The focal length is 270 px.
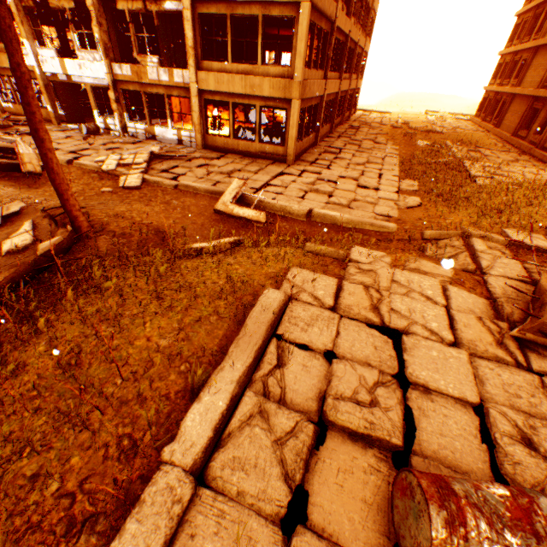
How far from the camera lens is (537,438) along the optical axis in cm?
275

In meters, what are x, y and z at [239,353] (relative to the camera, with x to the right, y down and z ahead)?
(-0.41, 0.96, 3.30)

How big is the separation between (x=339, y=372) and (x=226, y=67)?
45.4 feet

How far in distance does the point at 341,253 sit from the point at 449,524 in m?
4.28

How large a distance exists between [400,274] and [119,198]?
8.63 metres

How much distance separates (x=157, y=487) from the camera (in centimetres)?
221

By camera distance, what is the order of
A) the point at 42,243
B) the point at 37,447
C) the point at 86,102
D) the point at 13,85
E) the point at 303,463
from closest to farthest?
the point at 303,463
the point at 37,447
the point at 42,243
the point at 13,85
the point at 86,102

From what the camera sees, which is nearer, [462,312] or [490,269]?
[462,312]

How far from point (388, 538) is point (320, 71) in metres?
17.4

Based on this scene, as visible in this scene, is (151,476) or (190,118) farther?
(190,118)

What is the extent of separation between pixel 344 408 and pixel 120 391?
8.05ft

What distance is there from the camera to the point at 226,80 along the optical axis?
40.1 ft

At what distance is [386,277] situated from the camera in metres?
4.84

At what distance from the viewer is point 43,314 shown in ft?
12.1

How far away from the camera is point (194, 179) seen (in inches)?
420

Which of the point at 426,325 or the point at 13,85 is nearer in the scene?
the point at 426,325

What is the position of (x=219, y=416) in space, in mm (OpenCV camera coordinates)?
(-535, 1411, 2695)

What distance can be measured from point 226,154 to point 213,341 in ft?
41.5

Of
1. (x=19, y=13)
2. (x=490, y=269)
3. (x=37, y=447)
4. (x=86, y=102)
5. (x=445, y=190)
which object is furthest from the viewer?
(x=86, y=102)

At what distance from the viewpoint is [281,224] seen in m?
8.50

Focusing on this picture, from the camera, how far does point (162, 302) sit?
13.6ft

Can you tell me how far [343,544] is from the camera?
2080 millimetres

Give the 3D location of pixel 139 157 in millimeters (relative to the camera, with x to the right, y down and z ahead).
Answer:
(-5674, -4913, 11602)
